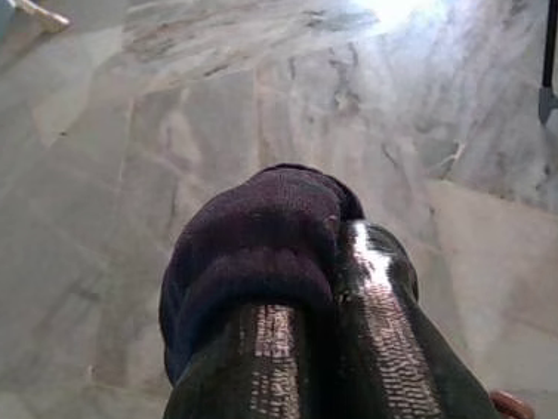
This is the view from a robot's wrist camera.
Checking: how far is point (535, 166) from my camera right now (mm)? A rough figure will do. Just the number. 1095
Give me the range from the camera to point (336, 333). Report lengths in mm. A rough figure will do. Just the number. 69
camera to point (487, 216) distance pls
Report lengths in mm. A rough figure will do. Just the number. 1054
Is point (542, 253) or point (461, 59) the nearer one? point (542, 253)
Could you check if point (357, 24) is closer to the camera than 3000mm? True or false? true
Is point (427, 245) in excess of 1600mm from the lens? True or false? false
